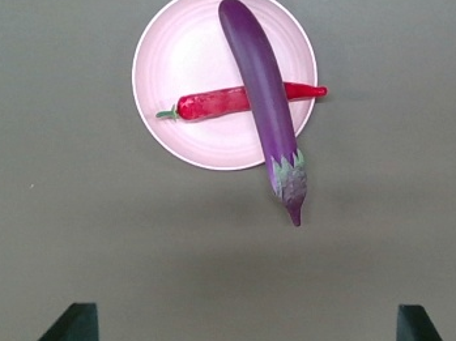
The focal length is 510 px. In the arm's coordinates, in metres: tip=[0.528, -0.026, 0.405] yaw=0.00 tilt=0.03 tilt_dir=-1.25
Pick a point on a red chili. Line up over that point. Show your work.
Red chili: pixel (212, 105)
Spot straight below the gripper: (267, 144)
Error right in the picture ≈ -0.060 m
Error up in the picture ≈ 0.037 m
Picture right, in the arm's axes = (cos(yaw), sin(yaw)) = (cos(0.00), sin(0.00)) = (1.000, 0.000)
Picture up, in the arm's axes = (-sin(yaw), cos(yaw)) = (0.000, 1.000)
Move = error right · picture right + error up · picture up = -0.060 · (1.000, 0.000) + 0.037 · (0.000, 1.000) = (-0.060, 0.037) m
New position = tip + move = (0.528, -0.026) + (-0.060, 0.037) = (0.468, 0.011) m
Length of the move = √((-0.060)² + 0.037²) = 0.070 m
Lined up already (within 0.02 m)? 0.070 ≥ 0.02, so no
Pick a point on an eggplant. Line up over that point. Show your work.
Eggplant: pixel (248, 43)
Spot straight below the gripper: (267, 144)
Error right in the picture ≈ -0.017 m
Error up in the picture ≈ 0.101 m
Picture right, in the arm's axes = (cos(yaw), sin(yaw)) = (cos(0.00), sin(0.00)) = (1.000, 0.000)
Picture up, in the arm's axes = (-sin(yaw), cos(yaw)) = (0.000, 1.000)
Move = error right · picture right + error up · picture up = -0.017 · (1.000, 0.000) + 0.101 · (0.000, 1.000) = (-0.017, 0.101) m
New position = tip + move = (0.528, -0.026) + (-0.017, 0.101) = (0.511, 0.075) m
Length of the move = √((-0.017)² + 0.101²) = 0.102 m
Lined up already (within 0.02 m)? 0.102 ≥ 0.02, so no
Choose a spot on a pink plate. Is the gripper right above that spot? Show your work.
Pink plate: pixel (182, 54)
Spot straight below the gripper: (267, 144)
Error right in the picture ≈ -0.093 m
Error up in the picture ≈ 0.093 m
Picture right, in the arm's axes = (cos(yaw), sin(yaw)) = (cos(0.00), sin(0.00)) = (1.000, 0.000)
Picture up, in the arm's axes = (-sin(yaw), cos(yaw)) = (0.000, 1.000)
Move = error right · picture right + error up · picture up = -0.093 · (1.000, 0.000) + 0.093 · (0.000, 1.000) = (-0.093, 0.093) m
New position = tip + move = (0.528, -0.026) + (-0.093, 0.093) = (0.435, 0.067) m
Length of the move = √((-0.093)² + 0.093²) = 0.132 m
Lined up (within 0.02 m)? 0.132 ≥ 0.02, so no
